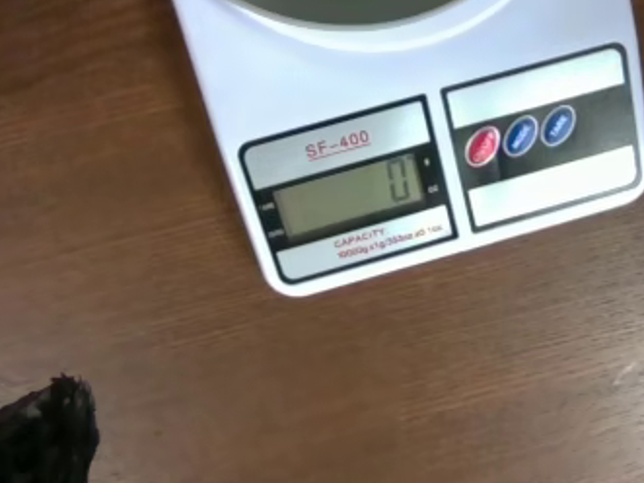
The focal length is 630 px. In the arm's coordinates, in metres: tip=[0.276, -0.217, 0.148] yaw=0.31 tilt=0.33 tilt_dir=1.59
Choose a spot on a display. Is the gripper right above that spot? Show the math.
Display: at (320, 203)
Where the gripper would land: (362, 239)
Gap right in the image ≈ -0.015 m
Gap up in the image ≈ 0.014 m
Image right, in the arm's axes = (cos(yaw), sin(yaw)) = (cos(0.31), sin(0.31)) = (0.952, 0.305)
Image up, in the arm's axes = (-sin(yaw), cos(yaw)) = (-0.305, 0.952)
Move = gap right × image right + gap up × image up = -0.015 × (0.952, 0.305) + 0.014 × (-0.305, 0.952) = (-0.019, 0.009) m
New position = tip + move = (0.276, -0.217) + (-0.019, 0.009) = (0.257, -0.208) m
Distance to move = √((-0.019)² + 0.009²) = 0.021 m
Lined up (within 0.02 m)? 0.021 ≥ 0.02, so no
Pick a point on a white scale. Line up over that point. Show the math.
White scale: at (436, 148)
Where the gripper would land: (362, 239)
Gap right in the image ≈ 0.026 m
Gap up in the image ≈ 0.034 m
Image right, in the arm's axes = (cos(yaw), sin(yaw)) = (cos(0.31), sin(0.31)) = (0.952, 0.305)
Image up, in the arm's axes = (-sin(yaw), cos(yaw)) = (-0.305, 0.952)
Move = gap right × image right + gap up × image up = 0.026 × (0.952, 0.305) + 0.034 × (-0.305, 0.952) = (0.014, 0.040) m
New position = tip + move = (0.276, -0.217) + (0.014, 0.040) = (0.290, -0.177) m
Distance to move = √(0.014² + 0.040²) = 0.042 m
Lined up before the move (within 0.02 m)? 0.042 ≥ 0.02, so no
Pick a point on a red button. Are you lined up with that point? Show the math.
Red button: at (485, 141)
Where the gripper would land: (362, 239)
Gap right in the image ≈ 0.044 m
Gap up in the image ≈ 0.036 m
Image right, in the arm's axes = (cos(yaw), sin(yaw)) = (cos(0.31), sin(0.31)) = (0.952, 0.305)
Image up, in the arm's axes = (-sin(yaw), cos(yaw)) = (-0.305, 0.952)
Move = gap right × image right + gap up × image up = 0.044 × (0.952, 0.305) + 0.036 × (-0.305, 0.952) = (0.031, 0.048) m
New position = tip + move = (0.276, -0.217) + (0.031, 0.048) = (0.307, -0.169) m
Distance to move = √(0.031² + 0.048²) = 0.057 m
Lined up (within 0.02 m)? 0.057 ≥ 0.02, so no
